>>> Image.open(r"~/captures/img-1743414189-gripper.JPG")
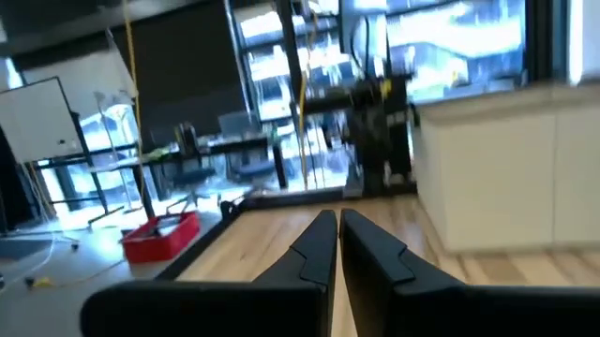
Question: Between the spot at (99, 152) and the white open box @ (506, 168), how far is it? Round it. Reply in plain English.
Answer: Around 4.4 metres, point to point.

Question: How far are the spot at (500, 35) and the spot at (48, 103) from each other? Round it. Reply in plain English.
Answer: Straight line: 5.0 metres.

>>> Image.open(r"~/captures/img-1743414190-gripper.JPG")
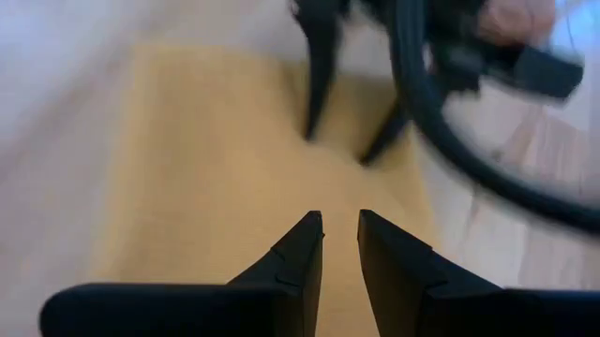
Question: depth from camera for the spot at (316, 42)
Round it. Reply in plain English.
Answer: Around 0.2 metres.

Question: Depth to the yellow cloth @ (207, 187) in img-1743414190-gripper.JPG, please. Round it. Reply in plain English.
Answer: Somewhere near 0.2 metres.

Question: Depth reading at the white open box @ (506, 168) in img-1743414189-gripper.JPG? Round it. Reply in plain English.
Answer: The depth is 0.4 metres.

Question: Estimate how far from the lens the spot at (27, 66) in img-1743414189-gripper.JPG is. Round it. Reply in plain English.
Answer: 3.6 metres.

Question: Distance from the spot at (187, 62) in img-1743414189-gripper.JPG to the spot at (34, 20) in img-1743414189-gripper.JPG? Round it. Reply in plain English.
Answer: The distance is about 1.9 metres.

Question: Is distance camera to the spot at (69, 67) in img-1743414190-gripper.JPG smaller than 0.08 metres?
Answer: Nope

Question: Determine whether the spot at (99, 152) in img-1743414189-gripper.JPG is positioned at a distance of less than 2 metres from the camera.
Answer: Nope

